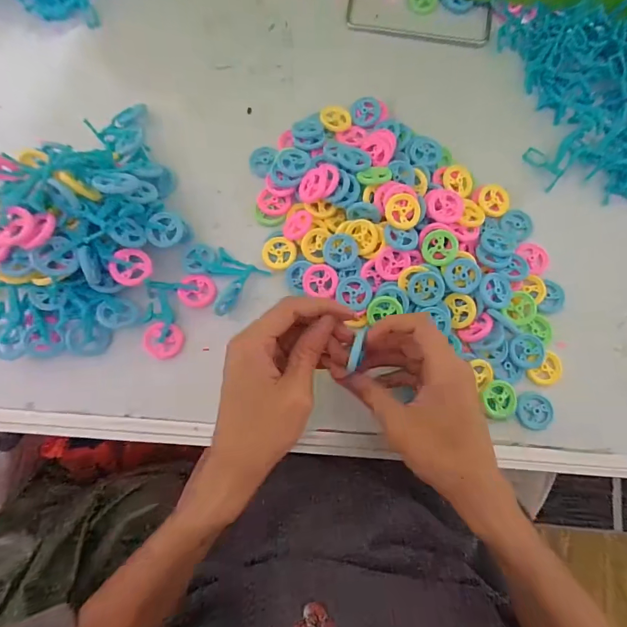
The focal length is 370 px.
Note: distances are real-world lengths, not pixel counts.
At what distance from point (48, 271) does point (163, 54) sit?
0.835ft

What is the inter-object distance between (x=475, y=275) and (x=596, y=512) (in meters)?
0.780

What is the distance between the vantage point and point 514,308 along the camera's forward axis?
299mm

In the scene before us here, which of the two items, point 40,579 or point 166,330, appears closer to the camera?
point 166,330

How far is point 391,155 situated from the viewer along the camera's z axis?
0.327m

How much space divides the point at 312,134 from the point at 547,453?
0.345 metres

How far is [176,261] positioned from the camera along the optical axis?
330 millimetres

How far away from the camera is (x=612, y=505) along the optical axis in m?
0.718

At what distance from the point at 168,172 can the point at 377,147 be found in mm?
190

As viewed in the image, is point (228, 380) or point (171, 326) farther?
point (171, 326)

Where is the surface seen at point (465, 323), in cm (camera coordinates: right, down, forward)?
(12.8, 0.8, 30.0)

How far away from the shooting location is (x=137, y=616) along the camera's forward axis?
23.4cm

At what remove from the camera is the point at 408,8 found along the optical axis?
38.2 centimetres

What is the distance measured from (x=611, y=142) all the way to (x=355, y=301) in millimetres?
280

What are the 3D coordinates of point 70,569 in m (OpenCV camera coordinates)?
(-0.333, 0.354, 0.548)

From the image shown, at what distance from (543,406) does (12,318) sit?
435 mm

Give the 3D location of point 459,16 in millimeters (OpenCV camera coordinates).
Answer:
(154, -313, 377)

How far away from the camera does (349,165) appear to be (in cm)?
32.0

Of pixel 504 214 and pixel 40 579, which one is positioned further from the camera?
pixel 40 579

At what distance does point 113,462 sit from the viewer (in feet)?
1.968

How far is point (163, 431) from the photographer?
33.8 cm

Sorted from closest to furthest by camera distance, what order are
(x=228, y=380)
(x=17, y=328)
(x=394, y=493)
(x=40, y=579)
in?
(x=228, y=380) → (x=394, y=493) → (x=17, y=328) → (x=40, y=579)

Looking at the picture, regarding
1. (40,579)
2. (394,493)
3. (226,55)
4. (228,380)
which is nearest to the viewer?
(228,380)
